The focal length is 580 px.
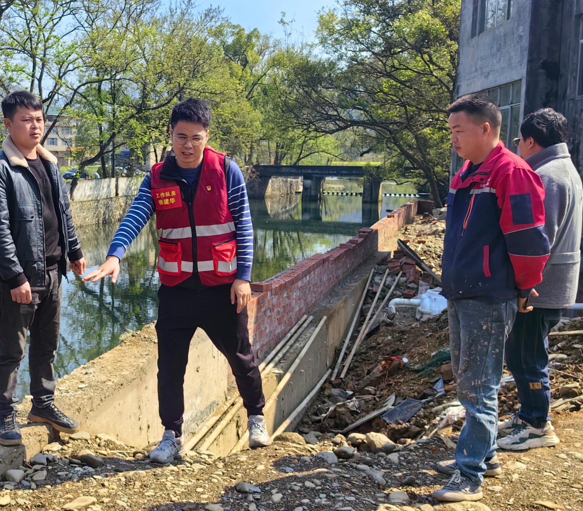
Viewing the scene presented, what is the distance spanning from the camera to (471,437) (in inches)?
108

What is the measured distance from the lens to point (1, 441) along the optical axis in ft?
9.94

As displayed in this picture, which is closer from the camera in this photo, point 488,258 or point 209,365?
point 488,258

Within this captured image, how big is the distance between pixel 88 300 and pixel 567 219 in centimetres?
1259

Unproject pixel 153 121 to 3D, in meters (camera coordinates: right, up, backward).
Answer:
(-6.98, 6.80, -29.55)

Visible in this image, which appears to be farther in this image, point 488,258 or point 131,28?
point 131,28

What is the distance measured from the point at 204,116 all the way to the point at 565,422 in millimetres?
2854

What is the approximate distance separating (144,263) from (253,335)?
562 inches

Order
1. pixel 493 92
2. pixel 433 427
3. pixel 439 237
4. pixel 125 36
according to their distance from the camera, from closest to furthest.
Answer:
pixel 433 427
pixel 493 92
pixel 439 237
pixel 125 36

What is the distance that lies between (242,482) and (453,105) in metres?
2.11

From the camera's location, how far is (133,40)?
91.4 feet

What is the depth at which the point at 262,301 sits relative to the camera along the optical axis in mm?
5800

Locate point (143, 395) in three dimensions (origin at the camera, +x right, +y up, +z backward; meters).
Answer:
(-1.13, -1.07, -4.48)

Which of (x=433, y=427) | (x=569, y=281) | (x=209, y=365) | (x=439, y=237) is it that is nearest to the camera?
(x=569, y=281)

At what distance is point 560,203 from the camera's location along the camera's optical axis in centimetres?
304

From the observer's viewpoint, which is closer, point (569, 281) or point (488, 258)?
point (488, 258)

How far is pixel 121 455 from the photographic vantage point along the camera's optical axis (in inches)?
134

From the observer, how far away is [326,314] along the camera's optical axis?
771 centimetres

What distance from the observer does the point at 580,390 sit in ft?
13.3

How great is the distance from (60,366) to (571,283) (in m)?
8.83

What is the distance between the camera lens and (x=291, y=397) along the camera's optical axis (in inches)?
236

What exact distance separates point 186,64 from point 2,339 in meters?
28.9

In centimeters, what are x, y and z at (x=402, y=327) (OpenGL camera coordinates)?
(156, -101, -815)
